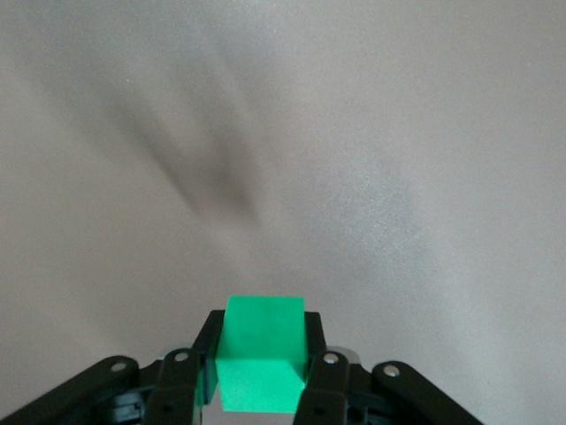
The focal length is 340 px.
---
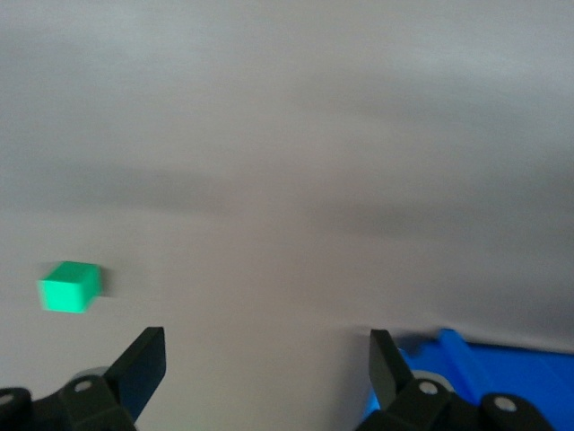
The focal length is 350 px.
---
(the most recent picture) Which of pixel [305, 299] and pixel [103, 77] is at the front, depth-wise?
pixel [103, 77]

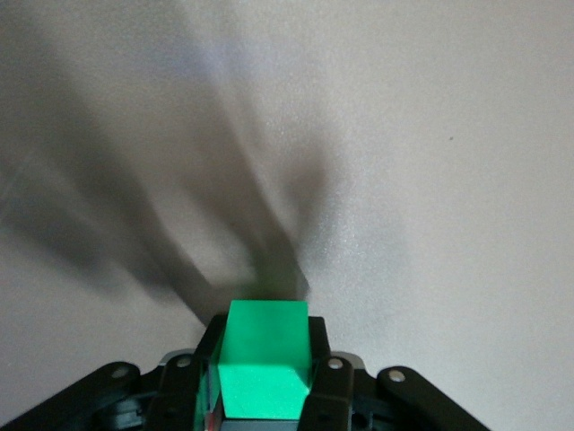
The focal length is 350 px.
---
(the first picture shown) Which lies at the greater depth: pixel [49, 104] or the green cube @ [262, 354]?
pixel [49, 104]

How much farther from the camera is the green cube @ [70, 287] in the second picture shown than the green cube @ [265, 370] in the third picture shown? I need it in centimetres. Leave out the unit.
19.9

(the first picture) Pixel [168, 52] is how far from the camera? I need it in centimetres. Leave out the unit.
18.1

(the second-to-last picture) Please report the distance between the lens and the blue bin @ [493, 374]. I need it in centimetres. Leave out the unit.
34.5

